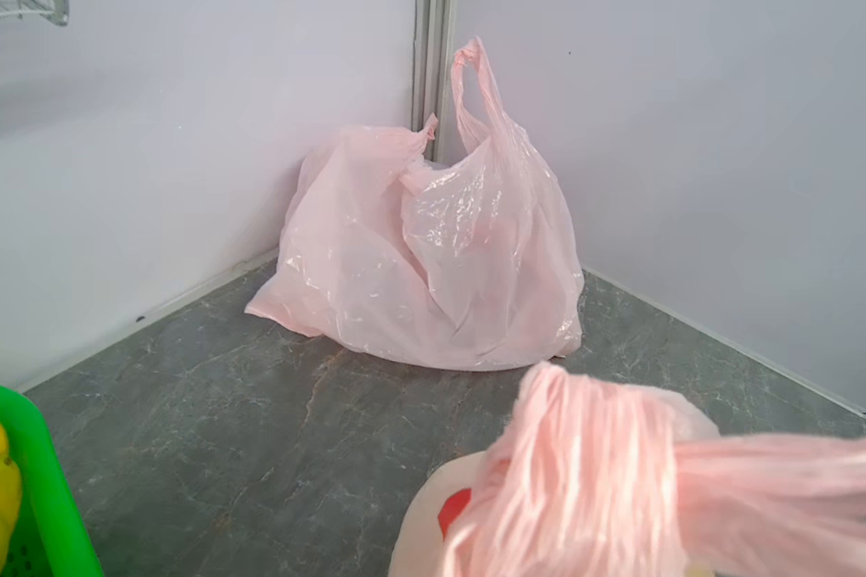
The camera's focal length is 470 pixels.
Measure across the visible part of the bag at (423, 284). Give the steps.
Physical size ≈ 24.7 cm
Edge pixels: (339, 132), (470, 369)
Size in pixels = √((470 - 339)² + (369 - 132)²) = 271 px
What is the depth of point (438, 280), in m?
0.47
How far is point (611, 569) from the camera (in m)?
0.09
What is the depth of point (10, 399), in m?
0.27
